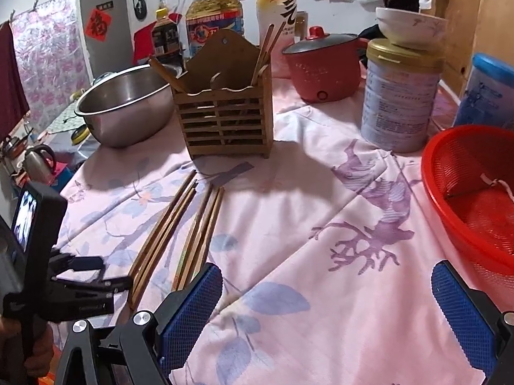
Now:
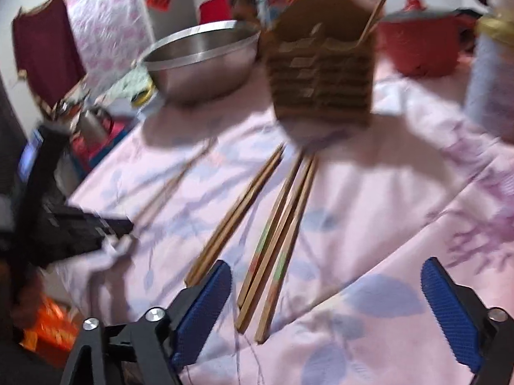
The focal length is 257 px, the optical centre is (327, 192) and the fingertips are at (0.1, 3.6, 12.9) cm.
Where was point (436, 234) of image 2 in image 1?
[320, 244]
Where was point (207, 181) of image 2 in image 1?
[138, 217]
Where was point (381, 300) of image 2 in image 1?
[272, 302]
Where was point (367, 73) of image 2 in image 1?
[259, 112]
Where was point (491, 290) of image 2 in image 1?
[372, 288]
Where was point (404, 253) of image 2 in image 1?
[291, 263]
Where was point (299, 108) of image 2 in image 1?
[208, 147]
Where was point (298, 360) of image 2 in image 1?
[213, 352]
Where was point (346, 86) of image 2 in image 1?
[244, 125]
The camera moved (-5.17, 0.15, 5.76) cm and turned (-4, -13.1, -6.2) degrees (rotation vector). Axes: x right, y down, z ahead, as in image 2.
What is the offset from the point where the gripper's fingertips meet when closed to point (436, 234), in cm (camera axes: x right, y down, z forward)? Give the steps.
Same point in image 1: (320, 244)
Lens distortion: too large to triangulate
Depth ~ 22.5 cm
Right of the camera ~ 10.3 cm
Down from the camera ~ 4.0 cm
From the fingertips = (right, down, depth) - fingertips = (10.3, 4.0, 22.5) - (0.1, 3.6, 12.9) = (10.2, 0.4, 9.6) cm
Is that point where the fingertips would close? no
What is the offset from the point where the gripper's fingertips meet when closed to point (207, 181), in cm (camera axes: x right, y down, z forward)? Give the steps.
Same point in image 1: (138, 217)
Lens distortion: too large to triangulate
Depth ~ 29.0 cm
Right of the camera ~ -14.6 cm
Down from the camera ~ -1.3 cm
From the fingertips = (right, down, depth) - fingertips = (-14.6, -1.3, 29.0) - (0.1, 3.6, 12.9) = (-14.7, -4.9, 16.1) cm
Is that point where the fingertips would close? no
